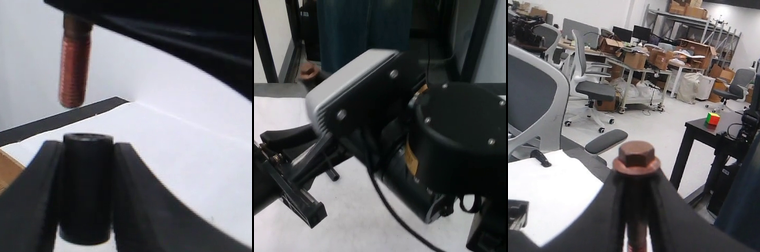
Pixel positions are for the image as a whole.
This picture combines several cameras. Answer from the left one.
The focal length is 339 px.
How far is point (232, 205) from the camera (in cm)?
52.2
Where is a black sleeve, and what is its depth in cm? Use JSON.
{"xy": [86, 191], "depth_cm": 10.4}
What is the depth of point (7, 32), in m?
1.251
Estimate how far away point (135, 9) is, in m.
0.083
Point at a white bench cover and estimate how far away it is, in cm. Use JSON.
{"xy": [217, 153], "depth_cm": 68.0}
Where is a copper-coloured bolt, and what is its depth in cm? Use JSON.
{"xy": [74, 74], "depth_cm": 10.5}
